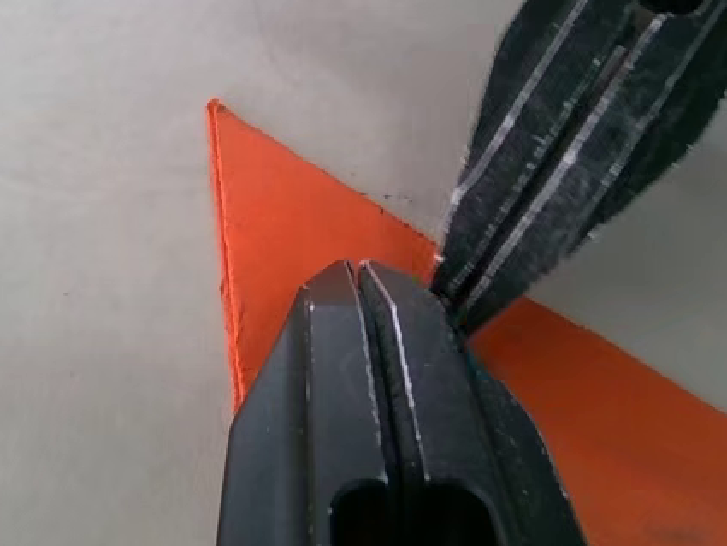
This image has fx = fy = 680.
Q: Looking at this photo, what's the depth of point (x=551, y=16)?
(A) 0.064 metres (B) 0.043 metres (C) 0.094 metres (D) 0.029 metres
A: (C)
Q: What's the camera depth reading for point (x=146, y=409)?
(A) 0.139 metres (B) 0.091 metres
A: (B)
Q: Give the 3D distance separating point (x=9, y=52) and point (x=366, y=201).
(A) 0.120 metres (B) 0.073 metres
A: (B)
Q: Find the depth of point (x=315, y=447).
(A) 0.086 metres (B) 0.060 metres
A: (B)
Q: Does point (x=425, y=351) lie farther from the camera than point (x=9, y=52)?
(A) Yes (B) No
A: (B)
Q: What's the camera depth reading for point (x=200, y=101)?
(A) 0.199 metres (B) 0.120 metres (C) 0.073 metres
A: (B)
